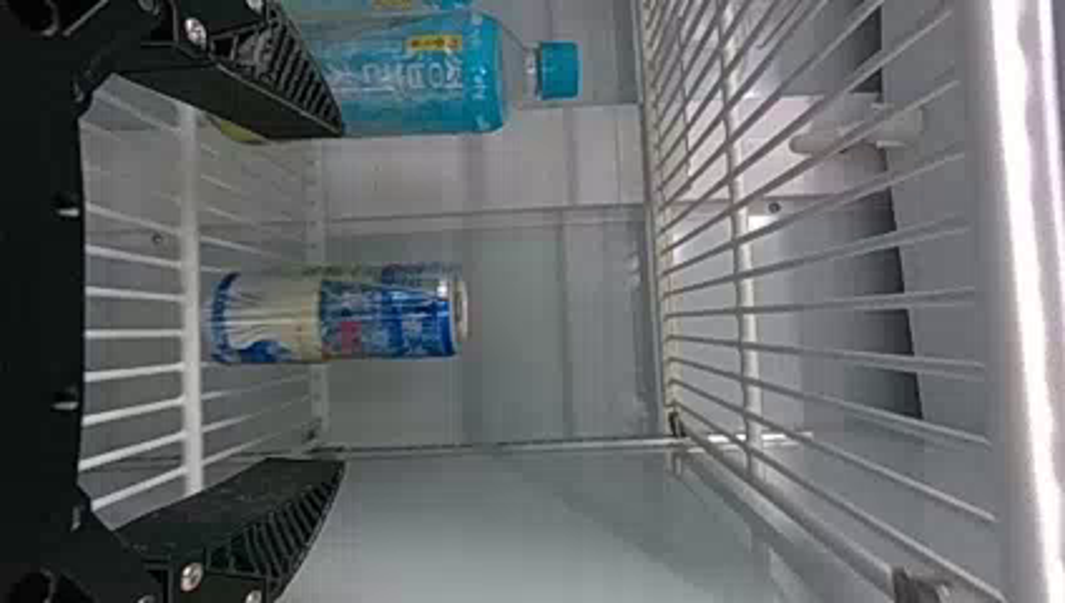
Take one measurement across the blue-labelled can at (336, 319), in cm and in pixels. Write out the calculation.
Real size ≈ 4.8 cm
Opposite edges: (335, 267), (338, 357)
Size in the image = √((338 - 335)² + (357 - 267)²) = 90 px
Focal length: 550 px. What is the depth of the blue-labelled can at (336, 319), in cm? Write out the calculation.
Depth = focal length × real size / size in the image = 550 × 4.8 / 90 = 29.3 cm
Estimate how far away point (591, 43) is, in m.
0.47
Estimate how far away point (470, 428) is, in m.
0.45
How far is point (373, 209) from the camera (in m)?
0.45
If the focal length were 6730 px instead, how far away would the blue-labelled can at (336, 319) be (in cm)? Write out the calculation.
Depth = focal length × real size / size in the image = 6730 × 4.8 / 90 = 358.9 cm
